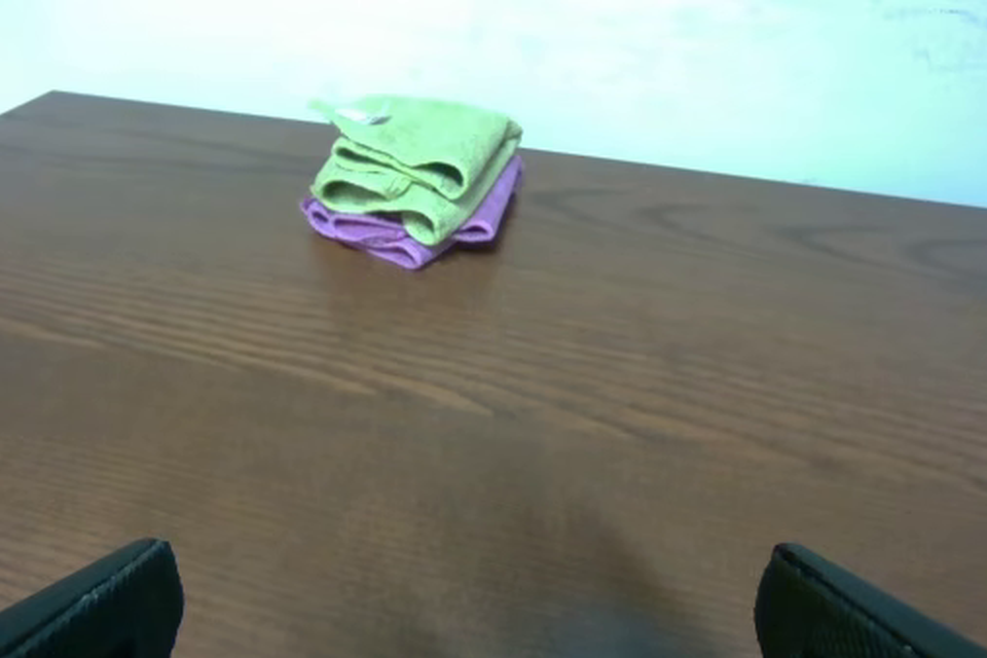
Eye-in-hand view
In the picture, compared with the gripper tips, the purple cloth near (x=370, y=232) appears higher.
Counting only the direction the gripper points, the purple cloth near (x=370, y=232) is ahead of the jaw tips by 34.9 cm.
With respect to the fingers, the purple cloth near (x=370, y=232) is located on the left.
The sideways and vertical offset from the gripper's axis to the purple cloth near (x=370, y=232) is 6.3 cm to the left and 4.4 cm down.
